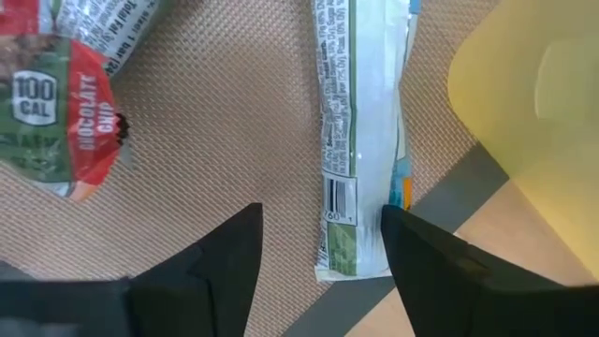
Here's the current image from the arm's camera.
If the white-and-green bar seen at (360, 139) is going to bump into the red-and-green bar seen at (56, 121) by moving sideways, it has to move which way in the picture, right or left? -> Left
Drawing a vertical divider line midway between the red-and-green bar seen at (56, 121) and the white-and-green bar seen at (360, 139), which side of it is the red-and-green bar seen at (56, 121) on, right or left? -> Left
